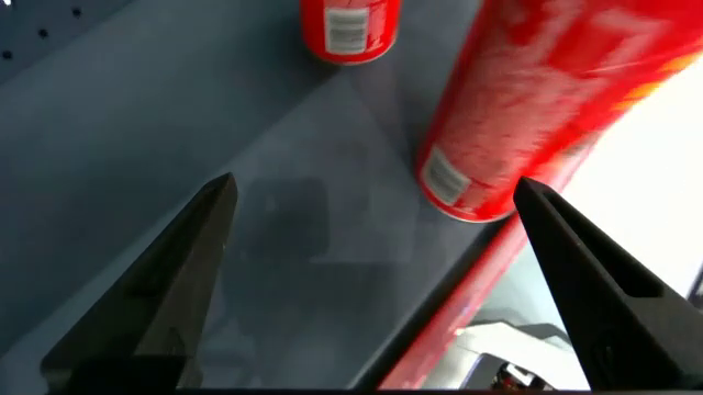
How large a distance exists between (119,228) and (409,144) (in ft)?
0.58

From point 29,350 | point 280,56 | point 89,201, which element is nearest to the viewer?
point 29,350

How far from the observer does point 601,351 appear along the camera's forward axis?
8.2 centimetres

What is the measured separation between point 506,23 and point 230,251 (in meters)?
0.17

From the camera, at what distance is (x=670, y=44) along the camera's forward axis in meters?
0.08

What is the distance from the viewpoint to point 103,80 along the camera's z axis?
23.7 centimetres

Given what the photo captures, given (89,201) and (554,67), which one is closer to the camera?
(554,67)

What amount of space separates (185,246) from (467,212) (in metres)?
0.15

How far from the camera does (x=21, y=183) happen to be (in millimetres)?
211

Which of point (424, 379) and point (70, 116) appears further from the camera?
point (70, 116)

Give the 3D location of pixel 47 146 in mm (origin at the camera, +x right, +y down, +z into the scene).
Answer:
(-187, -37, 220)

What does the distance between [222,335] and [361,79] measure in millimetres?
177

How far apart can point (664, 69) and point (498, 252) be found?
12.7 centimetres

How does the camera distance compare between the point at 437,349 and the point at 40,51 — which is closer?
the point at 437,349

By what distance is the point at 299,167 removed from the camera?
21.6 centimetres

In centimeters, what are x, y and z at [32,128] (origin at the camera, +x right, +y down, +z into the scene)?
(-20.0, -4.9, 22.4)

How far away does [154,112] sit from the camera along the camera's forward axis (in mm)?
230

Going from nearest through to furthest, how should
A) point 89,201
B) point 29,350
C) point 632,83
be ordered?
point 632,83
point 29,350
point 89,201

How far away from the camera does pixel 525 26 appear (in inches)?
3.76

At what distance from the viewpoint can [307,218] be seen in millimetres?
205

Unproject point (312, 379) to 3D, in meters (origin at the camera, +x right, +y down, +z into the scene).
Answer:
(-0.019, 0.083, 0.174)

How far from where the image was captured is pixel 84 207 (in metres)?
0.21

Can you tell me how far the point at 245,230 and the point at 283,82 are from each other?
0.10 m
